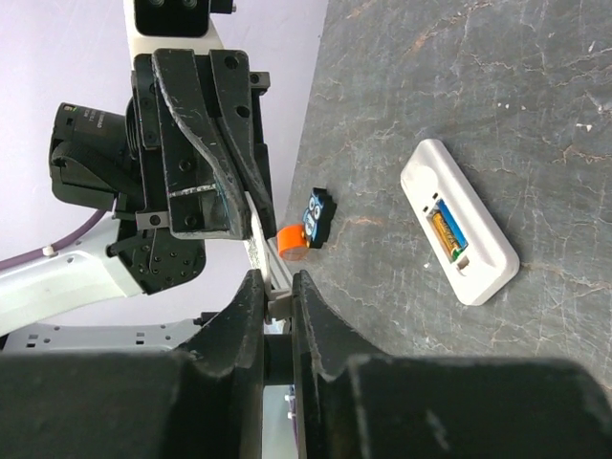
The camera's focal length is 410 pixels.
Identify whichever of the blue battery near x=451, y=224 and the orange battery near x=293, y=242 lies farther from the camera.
The orange battery
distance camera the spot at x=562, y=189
9.3 inches
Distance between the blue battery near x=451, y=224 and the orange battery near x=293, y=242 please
12.0 inches
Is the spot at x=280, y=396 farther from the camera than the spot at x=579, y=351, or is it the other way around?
The spot at x=280, y=396
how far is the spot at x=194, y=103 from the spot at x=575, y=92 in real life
8.1 inches
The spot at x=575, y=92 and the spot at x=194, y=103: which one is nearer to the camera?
The spot at x=194, y=103
